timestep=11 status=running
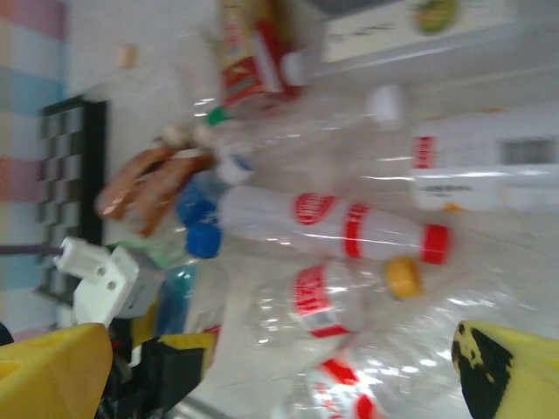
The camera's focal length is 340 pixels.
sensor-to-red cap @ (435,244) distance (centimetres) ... 24.9
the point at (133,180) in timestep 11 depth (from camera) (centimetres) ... 44.5
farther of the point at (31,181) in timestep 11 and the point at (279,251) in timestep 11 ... point at (31,181) in timestep 11
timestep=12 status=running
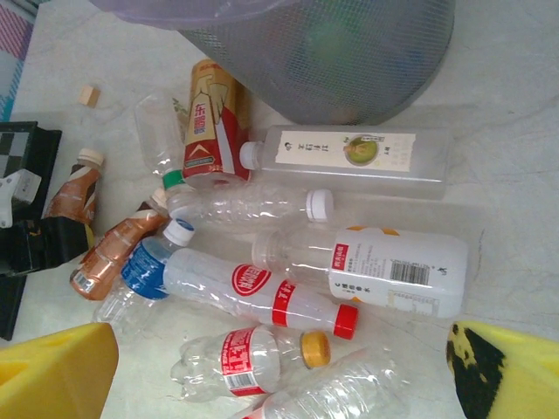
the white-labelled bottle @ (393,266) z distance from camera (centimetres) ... 26.2
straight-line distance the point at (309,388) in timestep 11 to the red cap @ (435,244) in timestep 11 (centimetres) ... 15.0
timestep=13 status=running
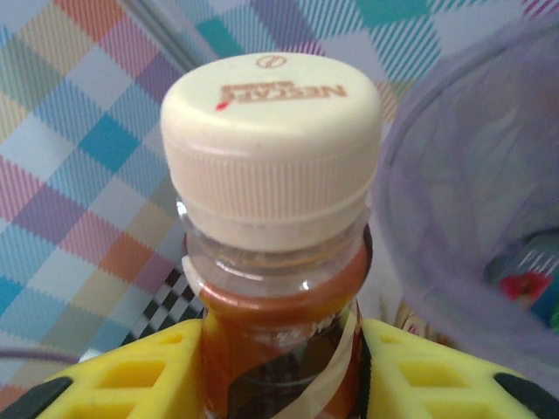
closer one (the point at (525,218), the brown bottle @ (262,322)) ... brown bottle @ (262,322)
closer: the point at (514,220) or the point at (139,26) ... point at (514,220)
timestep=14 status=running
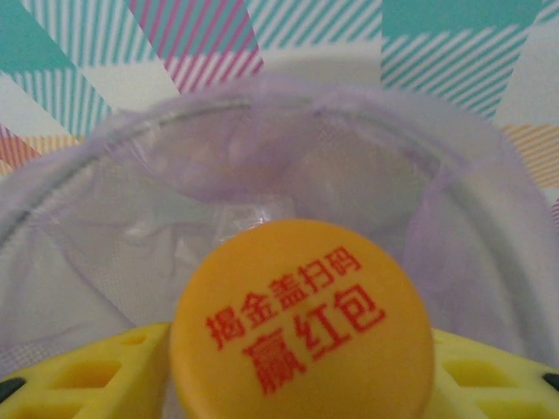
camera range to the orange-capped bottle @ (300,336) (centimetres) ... 5.4
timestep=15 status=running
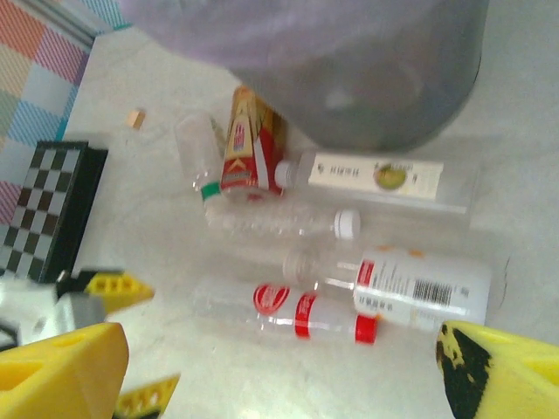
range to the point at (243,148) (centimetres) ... 39.8
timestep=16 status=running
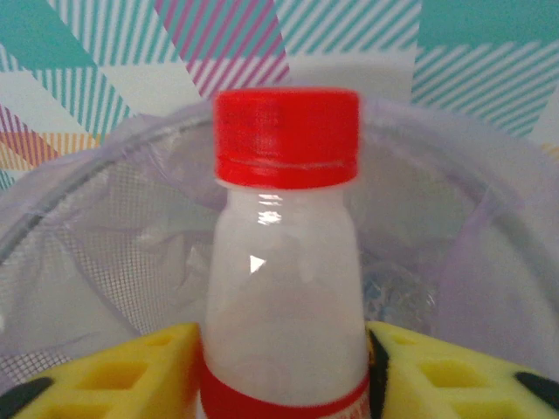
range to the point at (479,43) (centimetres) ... 20.5
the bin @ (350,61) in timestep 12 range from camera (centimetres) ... 24.1
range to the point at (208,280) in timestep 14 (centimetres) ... 6.1
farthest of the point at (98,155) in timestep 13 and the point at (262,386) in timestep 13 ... point at (98,155) in timestep 13
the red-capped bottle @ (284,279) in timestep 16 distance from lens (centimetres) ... 7.6
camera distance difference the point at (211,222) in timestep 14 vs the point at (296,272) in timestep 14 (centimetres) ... 19.9
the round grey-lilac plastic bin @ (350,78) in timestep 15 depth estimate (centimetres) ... 23.8
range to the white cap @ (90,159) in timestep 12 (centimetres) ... 51.5
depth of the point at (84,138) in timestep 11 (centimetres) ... 55.8
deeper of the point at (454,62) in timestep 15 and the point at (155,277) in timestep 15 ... point at (155,277) in timestep 15
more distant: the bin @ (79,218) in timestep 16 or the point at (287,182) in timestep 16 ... bin @ (79,218) in timestep 16
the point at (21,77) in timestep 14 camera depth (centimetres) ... 32.9
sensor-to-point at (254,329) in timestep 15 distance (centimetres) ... 40.9
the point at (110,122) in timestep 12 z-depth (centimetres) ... 53.6
